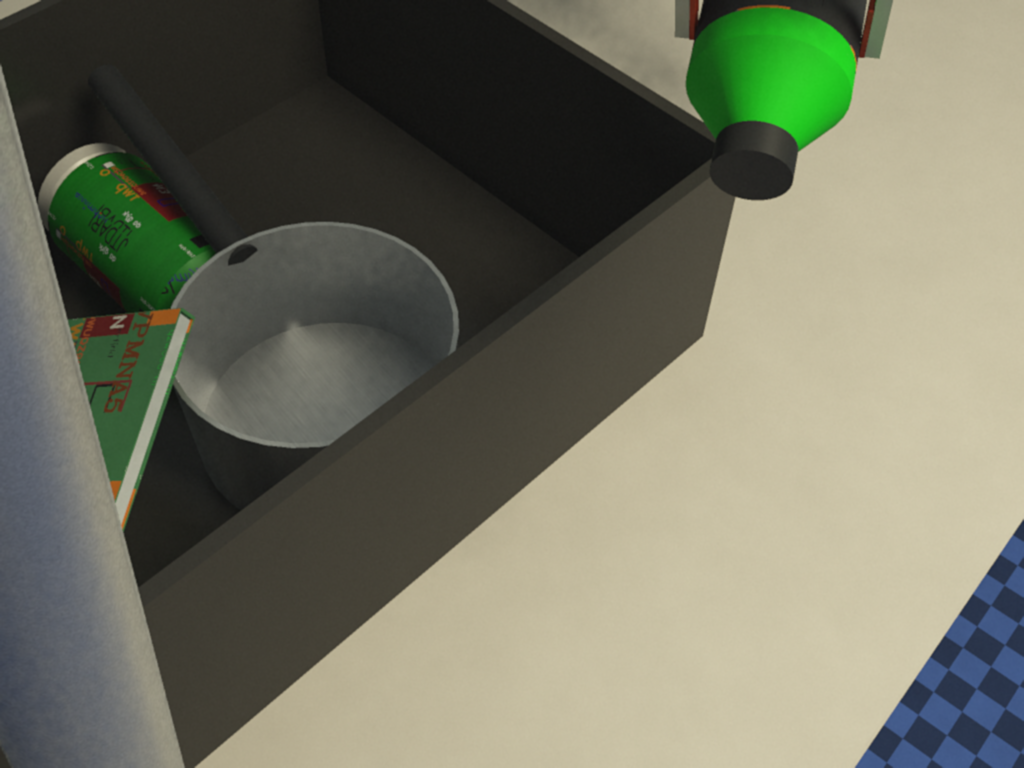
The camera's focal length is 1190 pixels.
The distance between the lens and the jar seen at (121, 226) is seven hundred sixty-one millimetres.
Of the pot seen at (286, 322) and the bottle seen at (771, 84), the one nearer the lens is the bottle.
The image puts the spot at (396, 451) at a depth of five hundred ninety-one millimetres.
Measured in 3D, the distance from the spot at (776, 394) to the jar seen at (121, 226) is four hundred forty-one millimetres.
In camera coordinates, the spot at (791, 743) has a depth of six hundred fifty-one millimetres.
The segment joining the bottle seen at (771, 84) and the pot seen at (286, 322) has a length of four hundred fifty-six millimetres.
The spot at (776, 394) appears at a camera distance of seven hundred ninety-five millimetres.
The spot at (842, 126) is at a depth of nine hundred sixty millimetres.
